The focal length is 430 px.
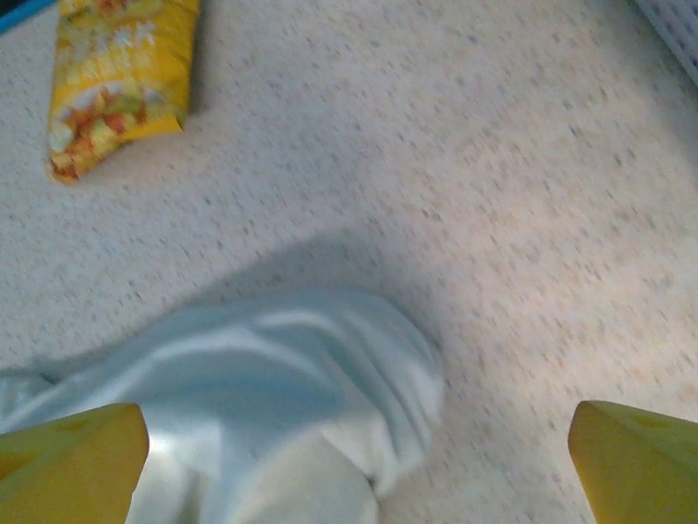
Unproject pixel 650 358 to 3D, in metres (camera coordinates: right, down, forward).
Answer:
(0.140, 0.043, 0.198)

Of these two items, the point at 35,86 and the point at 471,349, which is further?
the point at 35,86

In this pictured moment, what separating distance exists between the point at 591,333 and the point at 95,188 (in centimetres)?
33.4

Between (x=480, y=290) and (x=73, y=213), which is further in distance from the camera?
(x=73, y=213)

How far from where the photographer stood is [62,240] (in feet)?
1.023

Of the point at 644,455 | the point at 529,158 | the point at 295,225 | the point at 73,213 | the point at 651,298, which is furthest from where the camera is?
the point at 73,213

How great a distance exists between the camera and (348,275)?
24.6 centimetres

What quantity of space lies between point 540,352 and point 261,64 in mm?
246

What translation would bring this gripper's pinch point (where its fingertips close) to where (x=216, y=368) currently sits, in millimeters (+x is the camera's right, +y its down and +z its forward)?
(-62, 12, 100)

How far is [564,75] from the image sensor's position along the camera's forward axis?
0.227 metres

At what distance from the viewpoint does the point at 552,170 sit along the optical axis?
0.728 feet

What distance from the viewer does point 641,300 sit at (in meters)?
0.202

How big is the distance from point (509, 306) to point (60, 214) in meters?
0.320

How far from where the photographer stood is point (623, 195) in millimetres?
211

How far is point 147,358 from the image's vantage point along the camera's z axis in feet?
0.733

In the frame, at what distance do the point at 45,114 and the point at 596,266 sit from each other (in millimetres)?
404

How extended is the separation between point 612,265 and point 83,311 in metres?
0.330

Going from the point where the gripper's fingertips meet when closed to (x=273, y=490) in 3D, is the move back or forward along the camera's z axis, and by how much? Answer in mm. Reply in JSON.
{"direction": "forward", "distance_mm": 56}

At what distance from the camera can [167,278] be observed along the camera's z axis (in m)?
0.281

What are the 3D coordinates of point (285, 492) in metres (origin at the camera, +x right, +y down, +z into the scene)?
(-0.023, 0.081, 0.152)

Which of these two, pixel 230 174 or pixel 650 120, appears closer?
pixel 650 120

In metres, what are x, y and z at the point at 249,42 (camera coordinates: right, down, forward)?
(-0.069, -0.153, 0.289)

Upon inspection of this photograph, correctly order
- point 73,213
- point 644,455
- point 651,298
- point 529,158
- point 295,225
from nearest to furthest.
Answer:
point 644,455, point 651,298, point 529,158, point 295,225, point 73,213

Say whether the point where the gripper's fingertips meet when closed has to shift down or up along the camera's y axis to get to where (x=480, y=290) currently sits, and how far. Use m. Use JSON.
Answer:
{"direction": "up", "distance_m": 0.022}

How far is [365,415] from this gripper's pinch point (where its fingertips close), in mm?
77

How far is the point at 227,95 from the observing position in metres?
0.288

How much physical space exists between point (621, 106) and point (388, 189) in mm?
126
